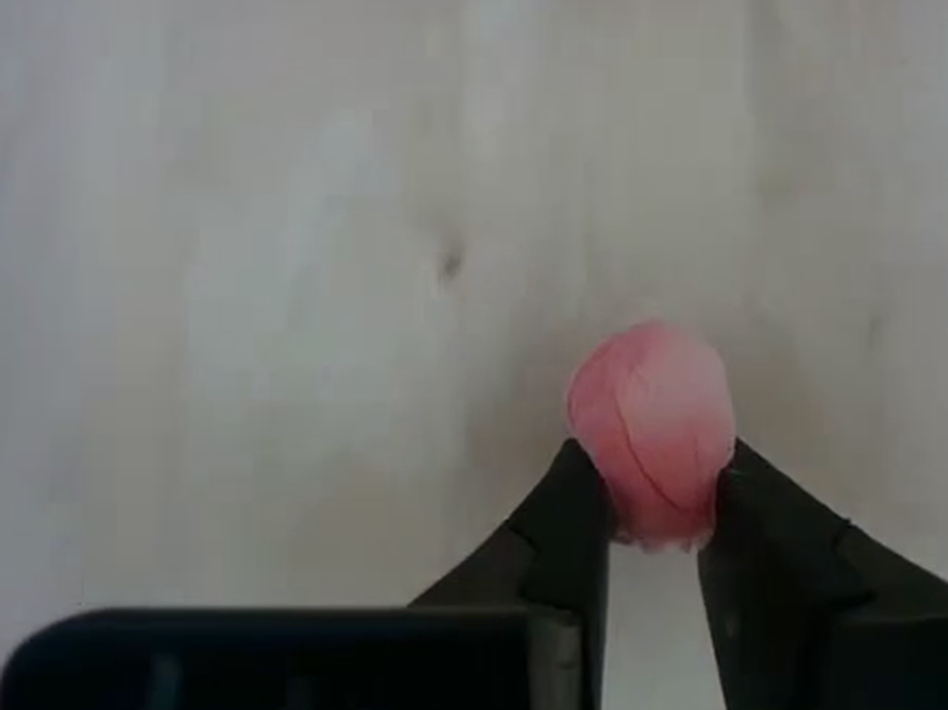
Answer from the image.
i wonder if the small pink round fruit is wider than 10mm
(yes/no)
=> yes
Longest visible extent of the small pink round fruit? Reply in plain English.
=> Somewhere around 32mm.
